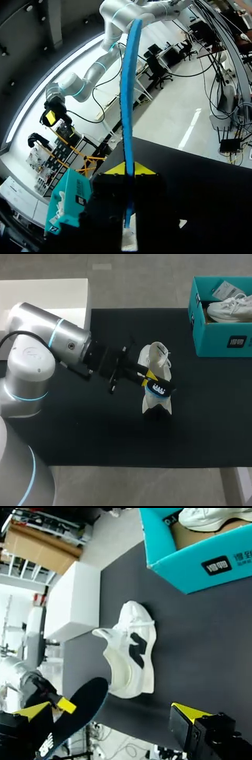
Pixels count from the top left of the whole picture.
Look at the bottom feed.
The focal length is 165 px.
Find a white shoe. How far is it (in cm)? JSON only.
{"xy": [128, 653], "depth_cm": 42.1}
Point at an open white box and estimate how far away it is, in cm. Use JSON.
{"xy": [71, 599], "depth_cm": 63.3}
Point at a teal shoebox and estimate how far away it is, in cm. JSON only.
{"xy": [228, 553], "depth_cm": 20.5}
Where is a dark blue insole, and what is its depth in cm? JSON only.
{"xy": [70, 717], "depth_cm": 34.4}
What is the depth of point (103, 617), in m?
0.691
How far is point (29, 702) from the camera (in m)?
0.381
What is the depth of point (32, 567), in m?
4.012
